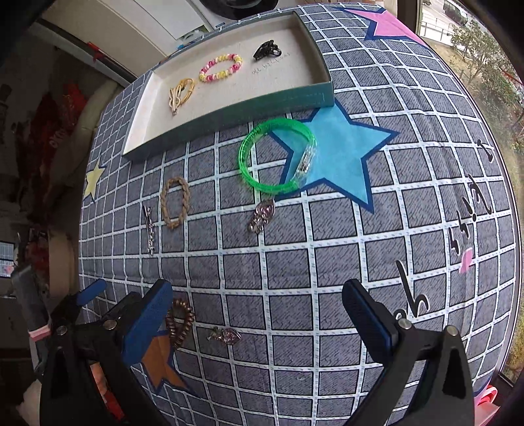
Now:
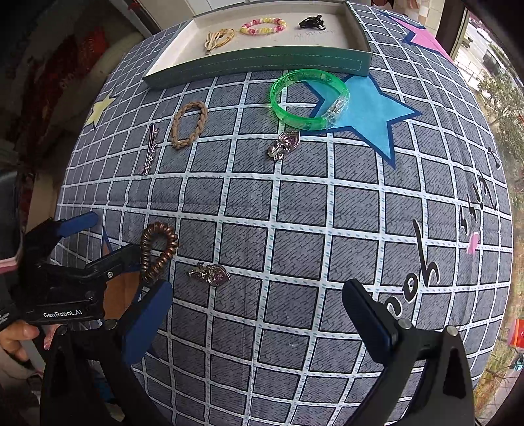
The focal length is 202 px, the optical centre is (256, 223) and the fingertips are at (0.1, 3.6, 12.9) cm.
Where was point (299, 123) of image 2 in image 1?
[271, 191]
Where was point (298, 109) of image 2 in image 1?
[269, 171]
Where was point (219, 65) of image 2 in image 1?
[187, 132]
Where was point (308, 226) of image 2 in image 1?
[295, 290]
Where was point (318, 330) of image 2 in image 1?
[319, 366]
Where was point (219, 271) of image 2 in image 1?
[232, 332]
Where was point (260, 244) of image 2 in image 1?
[259, 309]
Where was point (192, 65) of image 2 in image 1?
[162, 137]
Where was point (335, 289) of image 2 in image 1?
[327, 335]
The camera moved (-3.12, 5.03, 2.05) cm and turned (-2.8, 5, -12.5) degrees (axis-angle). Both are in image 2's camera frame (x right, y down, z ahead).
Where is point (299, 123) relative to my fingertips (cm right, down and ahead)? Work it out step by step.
In image 1: (271, 191)
Lens distortion: too large to triangulate
Depth ≈ 15.3 cm
Right of the camera ≈ 3.7 cm
Down from the camera ≈ -8.5 cm
From the fingertips = (right, down, depth) − fingertips = (3.7, -8.5, 15.3) − (0.1, 3.6, 12.9) = (3.6, -12.1, 2.4) cm
Between the fingers? no
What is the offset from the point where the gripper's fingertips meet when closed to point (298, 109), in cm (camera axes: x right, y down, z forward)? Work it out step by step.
In image 1: (269, 171)
Lens distortion: too large to triangulate
Depth ≈ 16.5 cm
Right of the camera ≈ 4.0 cm
Down from the camera ≈ -10.7 cm
From the fingertips = (right, down, depth) − fingertips = (4.0, -10.7, 16.5) − (0.1, 3.6, 12.9) = (3.9, -14.3, 3.6) cm
Between the fingers? no
